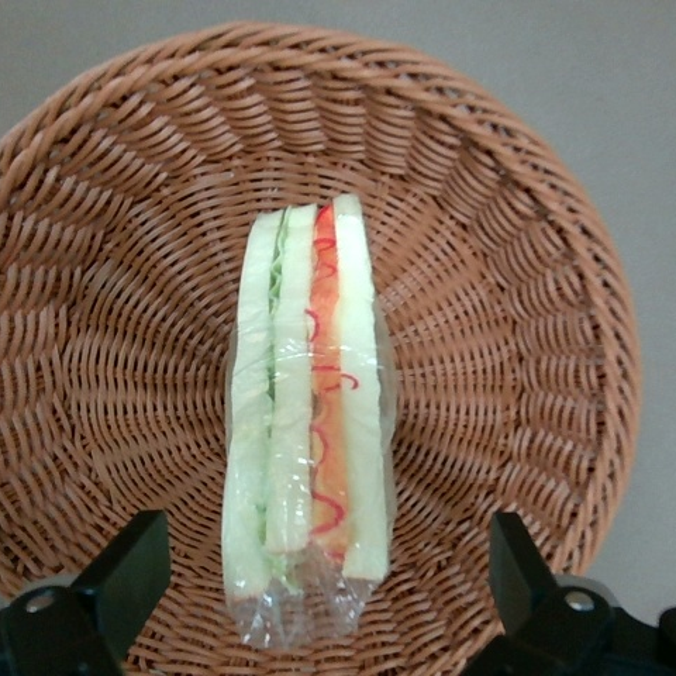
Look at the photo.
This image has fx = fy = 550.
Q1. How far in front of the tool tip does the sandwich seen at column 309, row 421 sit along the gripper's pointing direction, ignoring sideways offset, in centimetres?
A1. 1.0 centimetres.

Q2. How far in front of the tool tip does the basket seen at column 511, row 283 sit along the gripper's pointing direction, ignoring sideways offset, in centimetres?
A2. 10.0 centimetres.

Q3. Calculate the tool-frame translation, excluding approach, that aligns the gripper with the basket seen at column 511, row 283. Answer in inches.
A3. Right: 3.0 inches / up: 2.6 inches.

